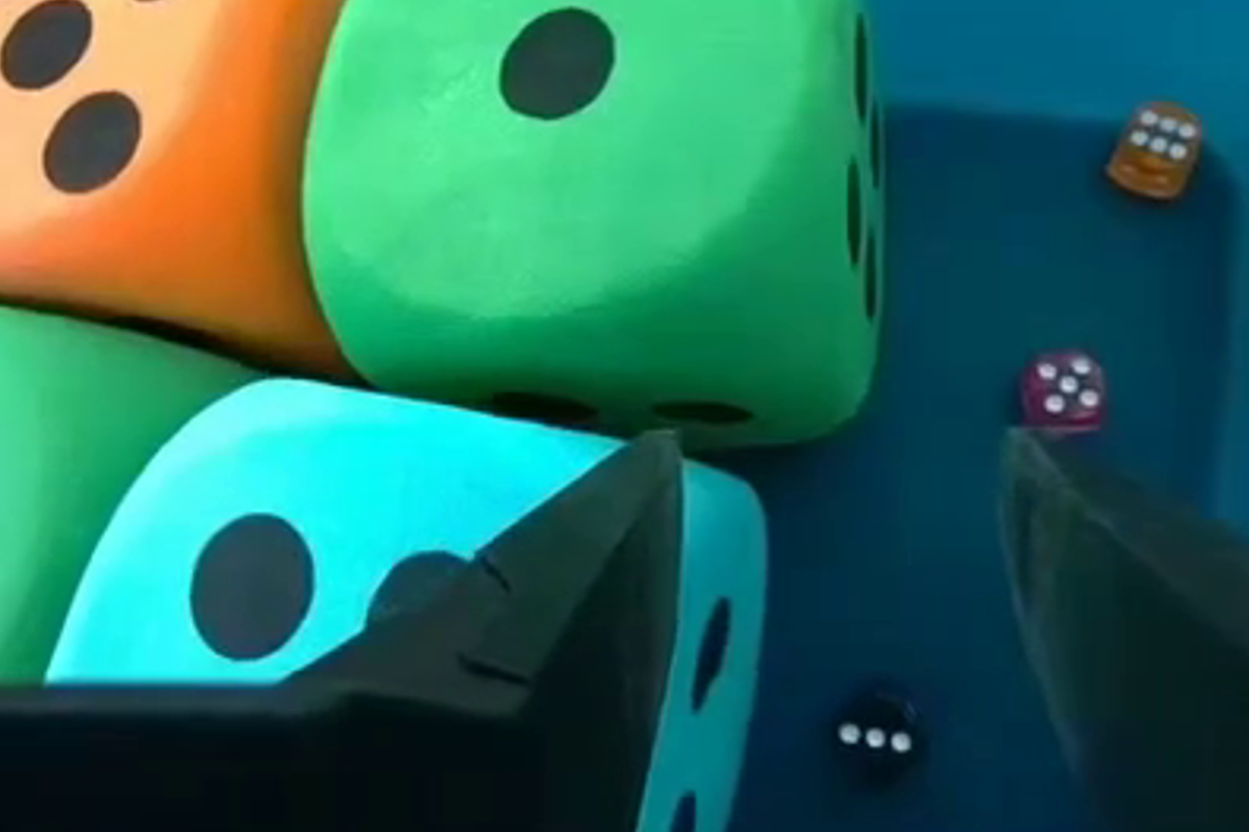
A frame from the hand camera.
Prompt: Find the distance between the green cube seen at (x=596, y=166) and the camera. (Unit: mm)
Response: 137 millimeters

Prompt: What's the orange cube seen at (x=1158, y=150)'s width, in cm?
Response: 1.4 centimeters

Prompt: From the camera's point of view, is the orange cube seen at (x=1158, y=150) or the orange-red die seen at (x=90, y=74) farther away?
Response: the orange cube

